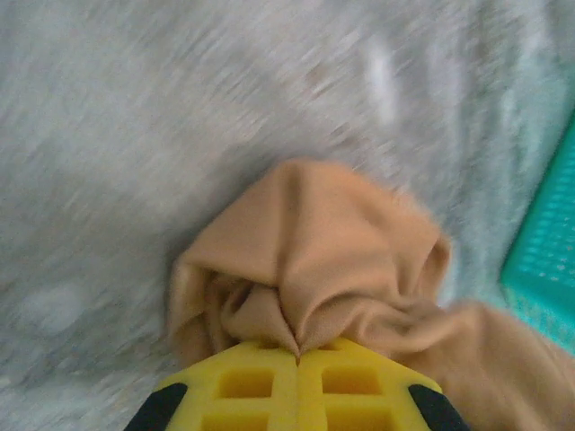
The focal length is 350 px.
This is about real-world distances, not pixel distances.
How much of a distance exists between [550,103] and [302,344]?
1.147 ft

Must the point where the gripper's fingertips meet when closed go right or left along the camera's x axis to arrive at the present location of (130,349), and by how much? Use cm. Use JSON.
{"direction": "left", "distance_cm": 4.0}

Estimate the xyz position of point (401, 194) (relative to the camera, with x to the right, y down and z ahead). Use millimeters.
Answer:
(49, -10, 159)

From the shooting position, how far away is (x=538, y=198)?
38.0cm

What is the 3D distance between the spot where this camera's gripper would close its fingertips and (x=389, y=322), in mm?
28

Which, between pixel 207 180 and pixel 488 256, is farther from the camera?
pixel 488 256

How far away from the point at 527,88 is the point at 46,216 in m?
0.295

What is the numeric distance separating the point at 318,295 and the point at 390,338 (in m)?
0.033

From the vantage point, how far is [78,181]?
65 millimetres

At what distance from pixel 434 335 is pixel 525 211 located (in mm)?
339

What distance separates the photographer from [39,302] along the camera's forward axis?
2.65 inches

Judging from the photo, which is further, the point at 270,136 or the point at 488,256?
the point at 488,256

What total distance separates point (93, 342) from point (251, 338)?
0.035 meters

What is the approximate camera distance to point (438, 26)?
0.138 m

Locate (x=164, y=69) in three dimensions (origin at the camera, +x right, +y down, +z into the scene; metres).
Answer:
(-0.025, -0.029, 0.070)

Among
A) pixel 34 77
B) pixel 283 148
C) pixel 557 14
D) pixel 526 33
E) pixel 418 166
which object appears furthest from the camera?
pixel 557 14

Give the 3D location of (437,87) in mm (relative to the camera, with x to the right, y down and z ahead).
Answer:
(63, -56, 152)

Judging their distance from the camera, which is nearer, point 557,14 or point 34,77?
point 34,77

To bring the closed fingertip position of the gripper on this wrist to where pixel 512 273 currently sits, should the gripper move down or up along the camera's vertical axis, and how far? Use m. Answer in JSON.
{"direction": "down", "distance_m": 0.025}

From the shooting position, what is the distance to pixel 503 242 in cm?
34.7

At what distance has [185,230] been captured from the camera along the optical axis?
3.36 inches

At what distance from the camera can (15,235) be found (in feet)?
0.200

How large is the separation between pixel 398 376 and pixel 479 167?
0.199 metres

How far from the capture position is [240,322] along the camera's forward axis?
0.256ft

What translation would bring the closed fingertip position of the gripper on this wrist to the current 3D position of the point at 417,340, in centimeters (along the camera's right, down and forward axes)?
(3.6, 0.2, 1.1)

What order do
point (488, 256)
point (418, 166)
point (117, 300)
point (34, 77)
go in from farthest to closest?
point (488, 256) > point (418, 166) > point (117, 300) > point (34, 77)

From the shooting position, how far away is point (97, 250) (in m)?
0.072
